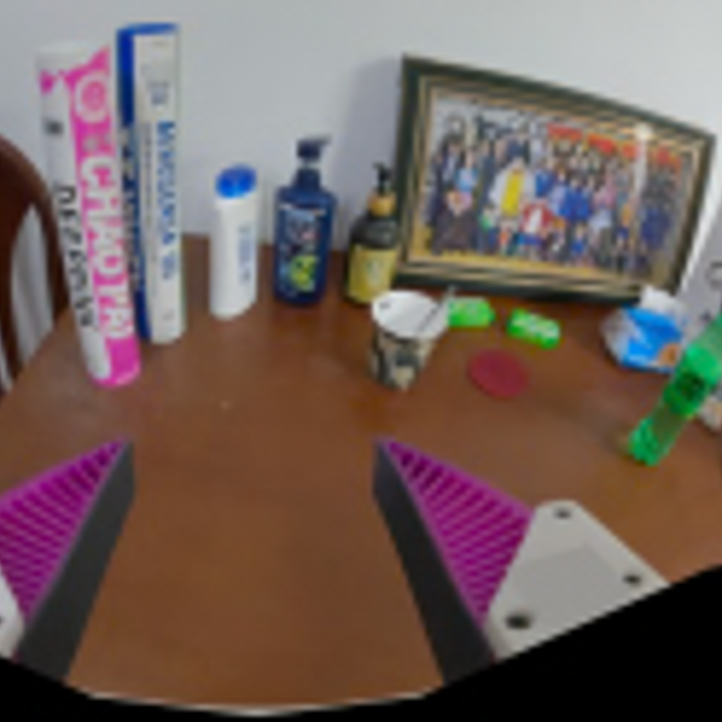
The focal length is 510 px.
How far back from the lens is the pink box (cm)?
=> 40.8 cm, roughly.
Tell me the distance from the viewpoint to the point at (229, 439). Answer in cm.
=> Roughly 55.0 cm from the viewpoint.
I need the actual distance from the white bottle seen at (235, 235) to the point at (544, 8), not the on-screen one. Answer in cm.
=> It comes to 59.6 cm.
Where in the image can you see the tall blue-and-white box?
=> (154, 165)
